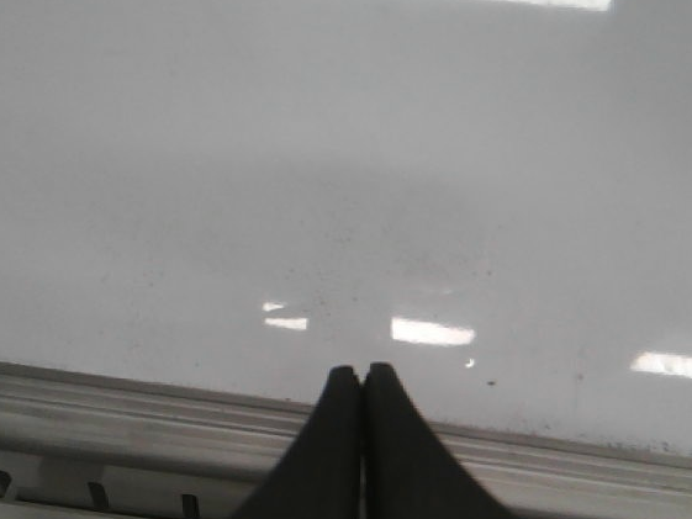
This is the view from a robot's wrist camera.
Could you estimate how far point [683, 418] is from the camera?
A) 7.2cm B) 10.6cm C) 15.4cm D) 4.9cm
C

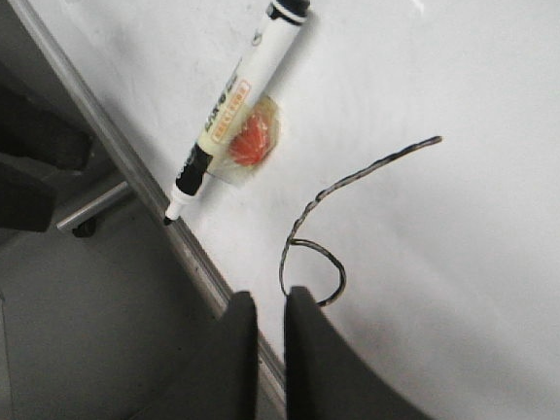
Could you estimate how far point [452, 156] is from the camera?
A) 17.7cm B) 6.9cm C) 11.0cm D) 4.3cm
A

